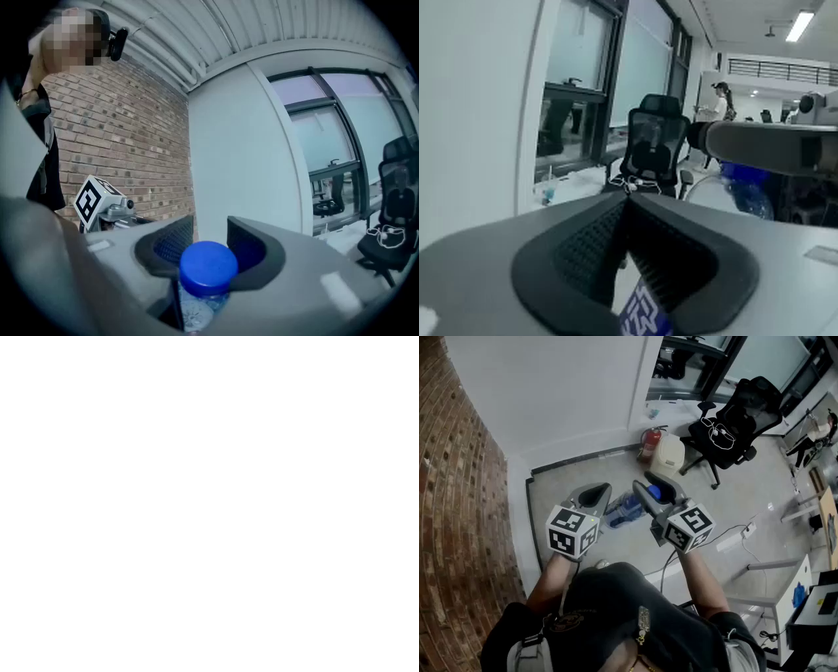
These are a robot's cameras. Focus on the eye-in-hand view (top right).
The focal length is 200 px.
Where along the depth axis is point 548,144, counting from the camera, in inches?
60.1 in.

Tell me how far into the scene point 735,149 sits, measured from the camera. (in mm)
123 mm.

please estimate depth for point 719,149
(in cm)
12.9 cm.

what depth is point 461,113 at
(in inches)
23.9 in.

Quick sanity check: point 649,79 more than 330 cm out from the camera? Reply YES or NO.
NO.

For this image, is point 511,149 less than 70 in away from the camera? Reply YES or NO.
YES.

